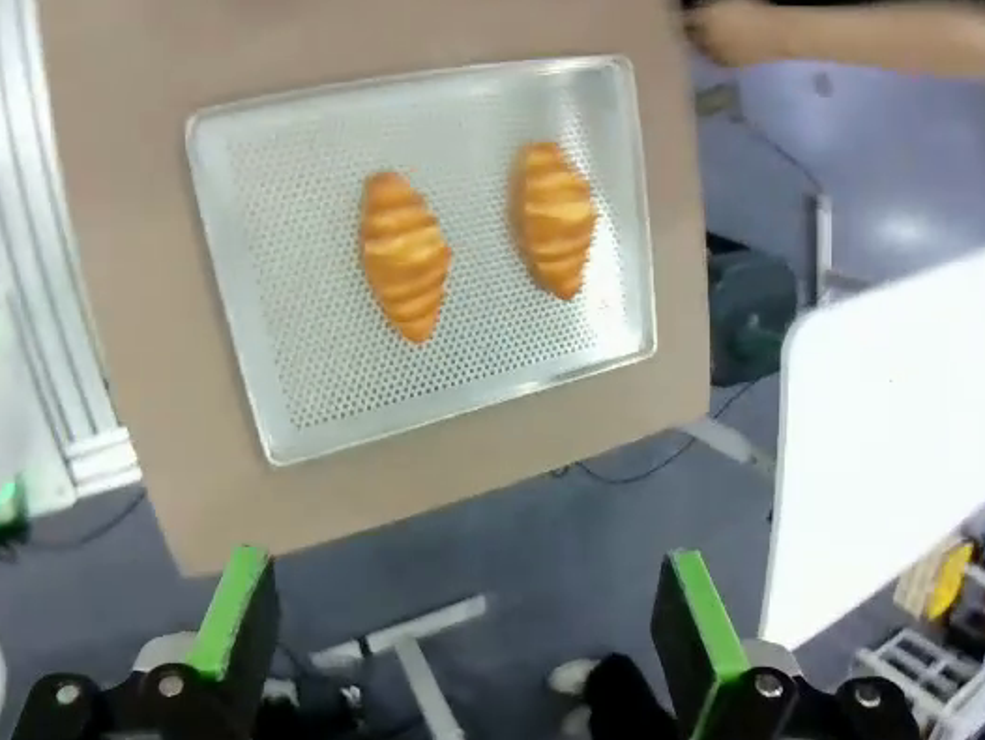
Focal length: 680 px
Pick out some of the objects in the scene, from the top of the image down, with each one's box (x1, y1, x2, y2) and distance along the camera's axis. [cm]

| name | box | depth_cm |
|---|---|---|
| perforated metal tray | [187, 56, 655, 465] | 52.0 |
| golden croissant | [511, 142, 597, 300] | 56.9 |
| golden croissant | [361, 172, 451, 343] | 52.8 |
| yellow object | [925, 541, 974, 620] | 264.8 |

